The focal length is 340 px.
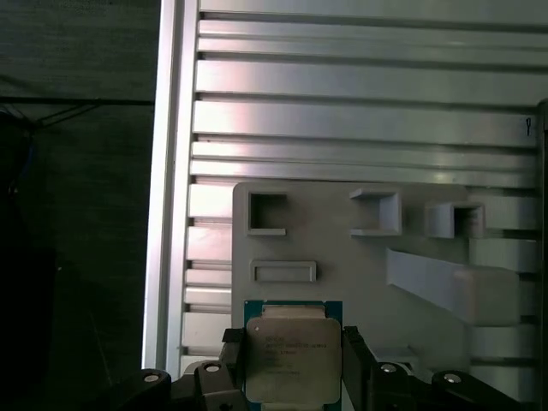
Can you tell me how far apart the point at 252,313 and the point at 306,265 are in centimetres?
14.1

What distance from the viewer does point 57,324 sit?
113.7 cm

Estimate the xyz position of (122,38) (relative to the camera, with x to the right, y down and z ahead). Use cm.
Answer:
(-53.8, -60.9, 120.4)

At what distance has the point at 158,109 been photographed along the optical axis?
0.32 meters

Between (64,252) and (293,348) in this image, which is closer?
(293,348)

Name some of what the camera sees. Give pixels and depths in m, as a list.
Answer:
- grey holder (342, 249): 0.310 m
- cpu (291, 360): 0.150 m

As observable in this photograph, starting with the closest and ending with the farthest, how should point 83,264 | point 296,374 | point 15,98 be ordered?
1. point 296,374
2. point 15,98
3. point 83,264

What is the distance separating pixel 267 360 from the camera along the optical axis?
0.493 feet

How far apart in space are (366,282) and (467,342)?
0.11 m

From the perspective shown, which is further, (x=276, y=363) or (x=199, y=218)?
(x=199, y=218)

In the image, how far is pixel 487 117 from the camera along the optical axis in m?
0.32

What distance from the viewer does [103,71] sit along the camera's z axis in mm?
1199

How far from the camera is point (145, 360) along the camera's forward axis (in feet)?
1.02

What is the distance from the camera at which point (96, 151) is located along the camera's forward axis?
117.7cm

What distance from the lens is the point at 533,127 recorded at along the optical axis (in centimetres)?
32.1

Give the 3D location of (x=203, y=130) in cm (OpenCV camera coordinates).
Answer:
(-6.5, -7.4, 32.2)

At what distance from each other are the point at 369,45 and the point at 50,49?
1.32 metres

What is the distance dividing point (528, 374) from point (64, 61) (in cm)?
149.4
